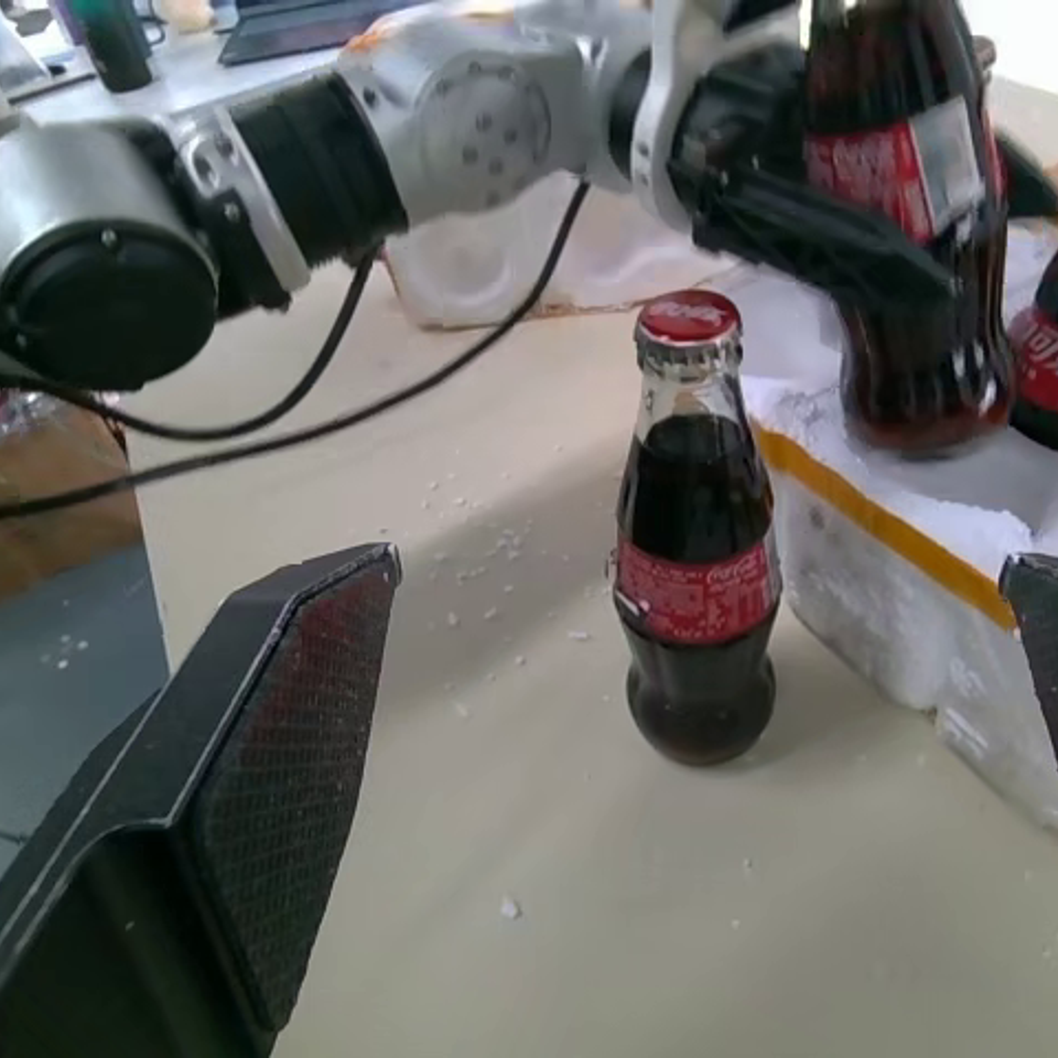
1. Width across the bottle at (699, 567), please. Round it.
5 cm
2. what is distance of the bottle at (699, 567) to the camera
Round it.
26 cm
